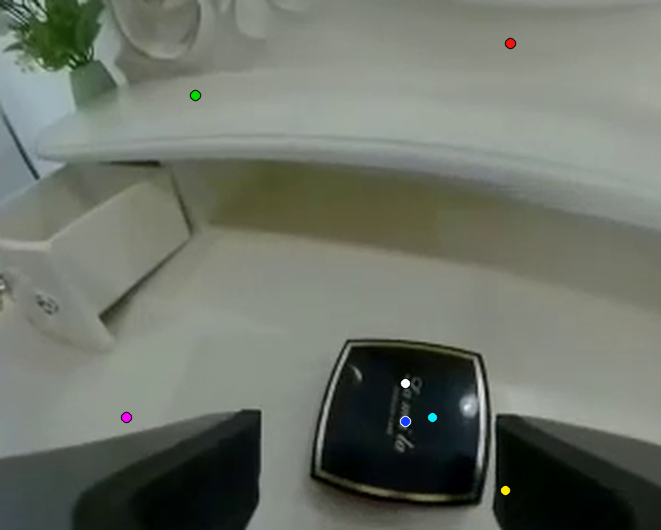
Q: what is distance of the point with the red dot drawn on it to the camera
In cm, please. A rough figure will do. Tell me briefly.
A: 16 centimetres.
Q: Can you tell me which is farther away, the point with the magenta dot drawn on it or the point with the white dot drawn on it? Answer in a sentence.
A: the point with the magenta dot drawn on it
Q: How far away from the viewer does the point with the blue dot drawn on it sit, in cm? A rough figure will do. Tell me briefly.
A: Approximately 12 centimetres.
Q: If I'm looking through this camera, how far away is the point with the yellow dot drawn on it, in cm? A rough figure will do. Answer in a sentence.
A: Its depth is about 7 centimetres.
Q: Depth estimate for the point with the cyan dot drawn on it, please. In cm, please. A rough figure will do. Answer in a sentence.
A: The camera is 12 centimetres from the point with the cyan dot drawn on it.
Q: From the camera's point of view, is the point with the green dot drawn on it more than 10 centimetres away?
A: Yes
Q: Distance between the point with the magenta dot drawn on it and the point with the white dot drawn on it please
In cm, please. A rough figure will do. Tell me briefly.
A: Looks like 14 centimetres.
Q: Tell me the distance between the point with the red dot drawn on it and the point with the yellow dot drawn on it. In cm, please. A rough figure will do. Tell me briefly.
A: About 22 centimetres apart.
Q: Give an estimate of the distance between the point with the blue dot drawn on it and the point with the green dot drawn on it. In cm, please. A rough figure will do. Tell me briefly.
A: 25 centimetres or so.
